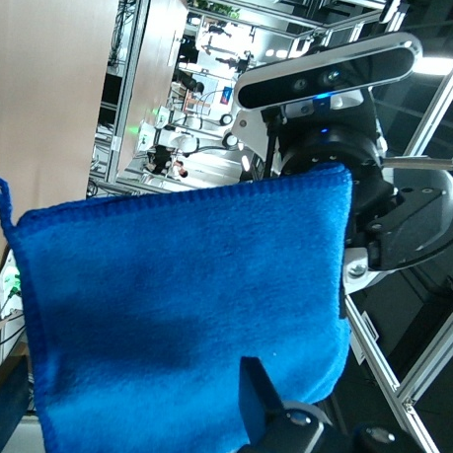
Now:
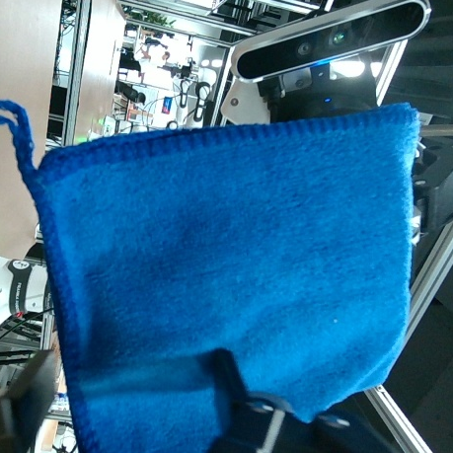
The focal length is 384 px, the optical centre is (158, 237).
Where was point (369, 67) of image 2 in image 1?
[370, 100]
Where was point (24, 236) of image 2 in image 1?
hidden
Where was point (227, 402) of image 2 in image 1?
on the gripper
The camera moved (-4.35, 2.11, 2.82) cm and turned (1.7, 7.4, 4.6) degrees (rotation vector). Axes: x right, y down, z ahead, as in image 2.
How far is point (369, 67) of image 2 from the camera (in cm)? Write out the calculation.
Match in image 1: (370, 100)
Lens distortion: small
Corrected for the turn = (370, 100) rotated by (-1.7, -7.4, -4.6) degrees = (297, 107)
Parallax in x = 297 - 369 = -72 px
Pixels from centre = 297 - 158 = 139 px
Depth = (focal length · move right - pixels from centre · move ahead) / parallax = (384 · (-4.35) - 139 · 2.82) / (-72) = (-1670.4 - 391.98) / (-72) = -2062.38 / (-72) = 28.6 cm
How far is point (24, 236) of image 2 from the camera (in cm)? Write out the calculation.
Match in image 1: hidden, so can't triangulate
Depth ≈ 139.6 cm
